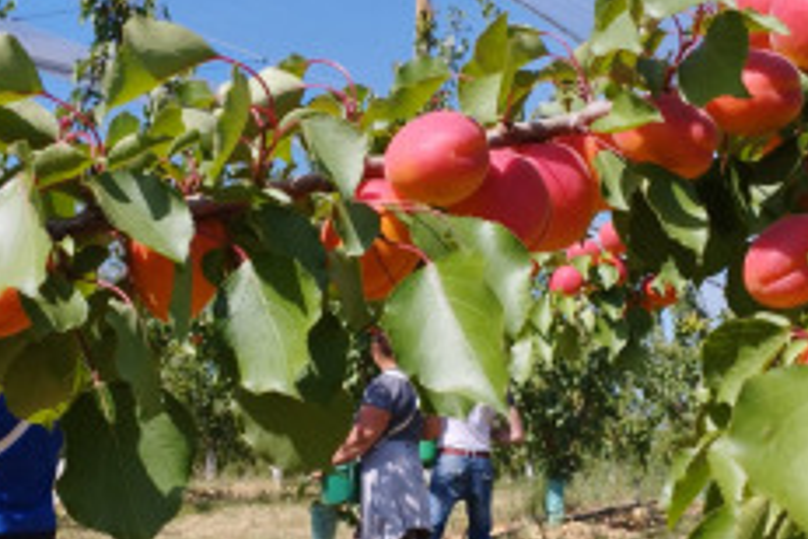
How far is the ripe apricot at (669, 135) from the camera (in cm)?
91.5
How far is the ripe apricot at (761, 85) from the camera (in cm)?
94.4
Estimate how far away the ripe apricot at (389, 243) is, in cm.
95.2
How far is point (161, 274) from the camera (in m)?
0.86
